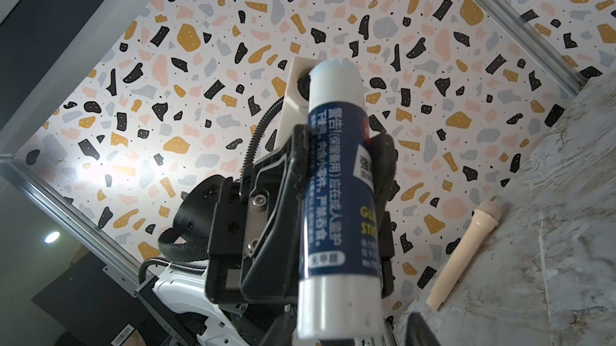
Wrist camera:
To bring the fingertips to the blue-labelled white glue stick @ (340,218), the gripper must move 0.1 centimeters to the left, 3.0 centimeters up and 1.3 centimeters forward.
